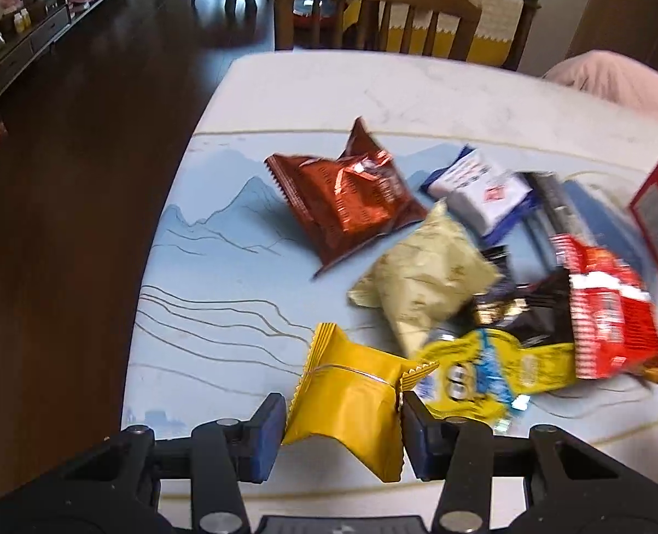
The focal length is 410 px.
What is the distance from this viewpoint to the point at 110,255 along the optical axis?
1165mm

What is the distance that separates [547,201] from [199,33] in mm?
2643

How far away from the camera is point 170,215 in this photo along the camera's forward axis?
28.1 centimetres

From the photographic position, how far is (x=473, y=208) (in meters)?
0.285

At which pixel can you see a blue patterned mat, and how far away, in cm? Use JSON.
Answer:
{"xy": [215, 247], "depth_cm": 26.6}

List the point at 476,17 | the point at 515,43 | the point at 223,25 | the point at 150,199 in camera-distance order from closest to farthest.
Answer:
1. the point at 476,17
2. the point at 150,199
3. the point at 515,43
4. the point at 223,25

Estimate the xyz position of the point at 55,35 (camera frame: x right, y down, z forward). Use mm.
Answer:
(-1861, -1637, 1996)

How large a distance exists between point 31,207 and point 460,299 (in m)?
1.611

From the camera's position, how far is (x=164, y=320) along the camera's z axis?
232mm

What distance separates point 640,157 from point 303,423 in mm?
556

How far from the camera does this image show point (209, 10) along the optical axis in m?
2.542

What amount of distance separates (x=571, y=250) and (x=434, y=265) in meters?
0.106

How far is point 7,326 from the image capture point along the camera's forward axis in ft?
3.184

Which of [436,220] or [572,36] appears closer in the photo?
[436,220]

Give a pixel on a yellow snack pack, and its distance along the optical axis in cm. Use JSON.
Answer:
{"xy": [349, 414], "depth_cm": 13.1}

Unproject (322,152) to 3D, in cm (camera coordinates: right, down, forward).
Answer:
(-0.5, -9.6, 33.4)

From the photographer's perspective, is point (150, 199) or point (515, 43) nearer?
point (150, 199)

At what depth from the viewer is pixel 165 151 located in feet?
4.884

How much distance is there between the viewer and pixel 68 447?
0.808 meters
